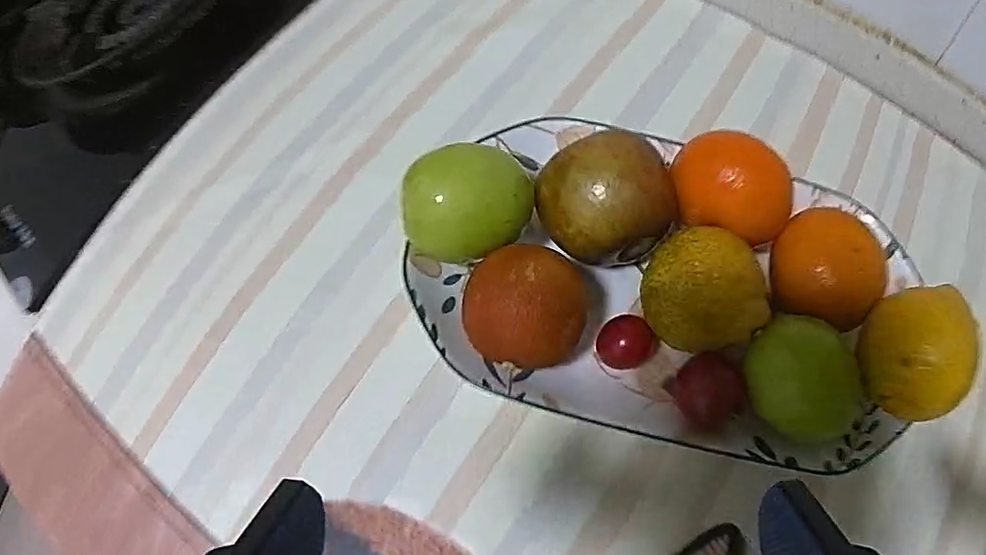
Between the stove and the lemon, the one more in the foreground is the lemon.
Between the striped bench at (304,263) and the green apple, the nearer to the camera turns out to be the green apple.
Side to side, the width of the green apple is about 6 cm.
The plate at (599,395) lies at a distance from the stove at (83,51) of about 50 cm.
